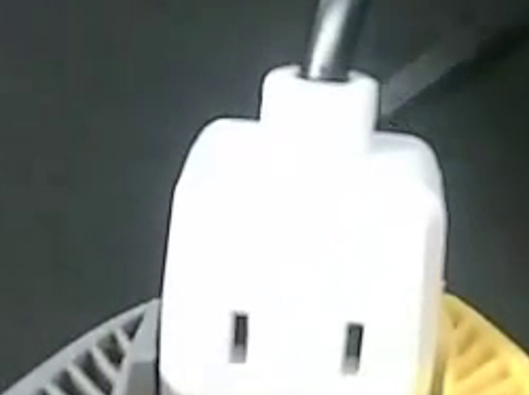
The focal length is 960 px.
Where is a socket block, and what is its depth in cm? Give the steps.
Location: (297, 246)
Opposite edges: (163, 299), (436, 330)
Span in the image = sqrt((436 - 163)**2 + (330 - 299)**2) = 275 px
Actual span ~ 3.1 cm
Distance = focal length * actual span / span in the image = 960 * 3.1 / 275 = 10.8 cm
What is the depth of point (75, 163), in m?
0.230
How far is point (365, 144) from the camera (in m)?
0.110
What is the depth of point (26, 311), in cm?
22.9
